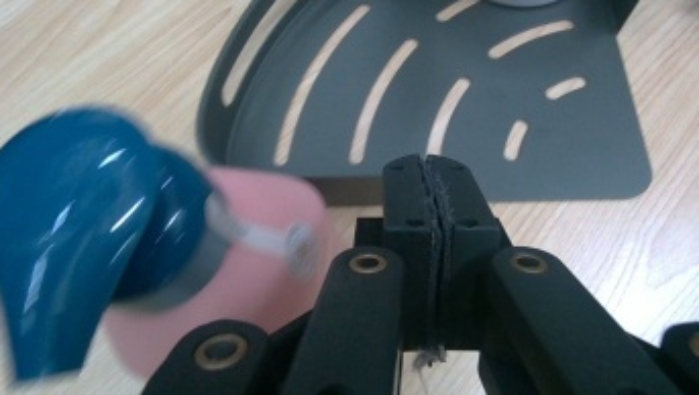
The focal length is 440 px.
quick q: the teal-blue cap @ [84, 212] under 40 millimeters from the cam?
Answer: no
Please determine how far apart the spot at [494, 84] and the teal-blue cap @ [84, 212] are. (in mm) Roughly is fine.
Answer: 215 millimeters
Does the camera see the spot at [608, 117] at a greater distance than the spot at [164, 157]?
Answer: yes
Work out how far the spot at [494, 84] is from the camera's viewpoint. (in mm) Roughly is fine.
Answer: 242 millimeters
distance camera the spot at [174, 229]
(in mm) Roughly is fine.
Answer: 97 millimeters
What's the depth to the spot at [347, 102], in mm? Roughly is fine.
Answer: 247 millimeters
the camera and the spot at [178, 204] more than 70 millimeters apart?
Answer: yes
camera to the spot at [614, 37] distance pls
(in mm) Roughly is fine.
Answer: 244 millimeters
